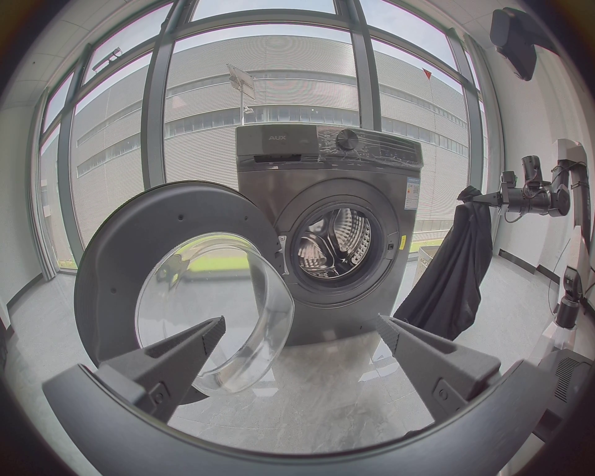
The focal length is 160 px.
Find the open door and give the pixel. (178, 279)
